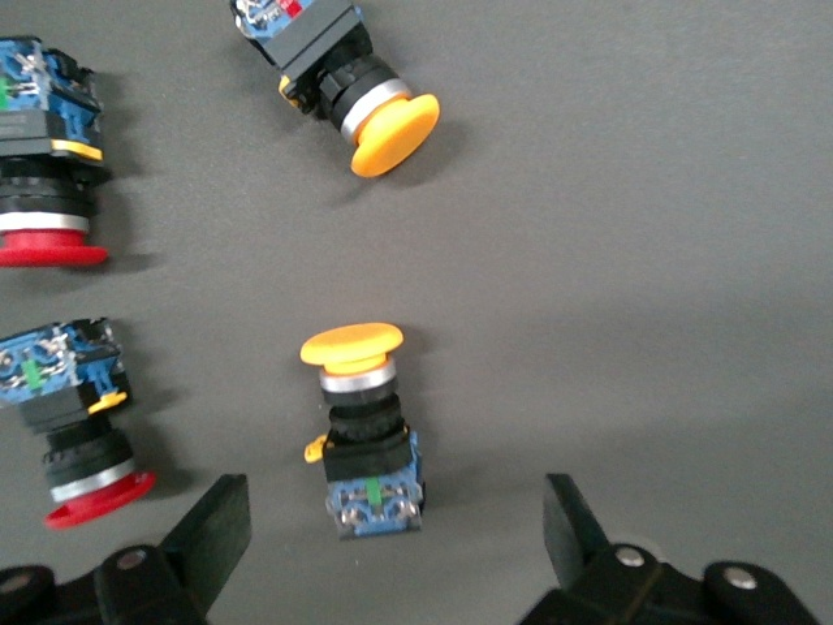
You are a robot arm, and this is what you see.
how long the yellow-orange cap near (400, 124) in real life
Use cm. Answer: About 3.7 cm.
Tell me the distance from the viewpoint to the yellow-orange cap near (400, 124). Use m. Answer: About 0.168 m.
